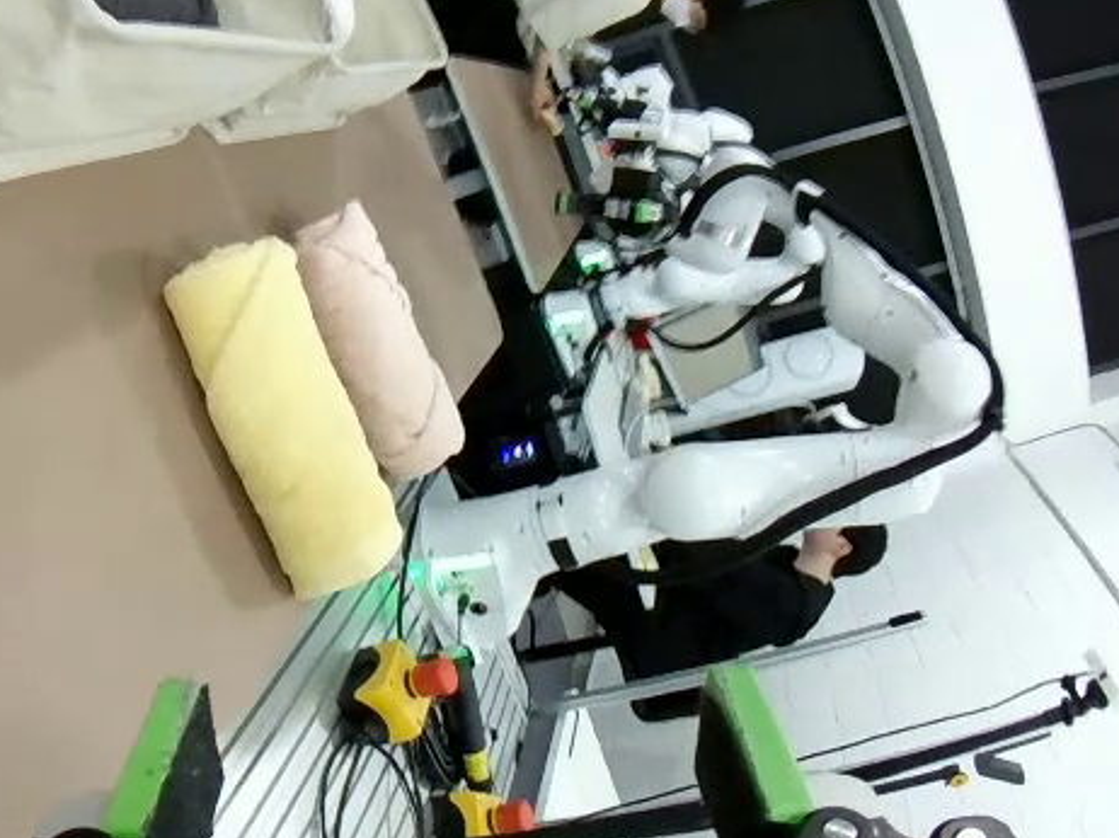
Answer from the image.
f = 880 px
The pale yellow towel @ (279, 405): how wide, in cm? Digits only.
7.8
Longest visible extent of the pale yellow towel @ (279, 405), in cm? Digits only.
21.0
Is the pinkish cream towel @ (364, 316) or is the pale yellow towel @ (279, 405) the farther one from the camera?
pinkish cream towel
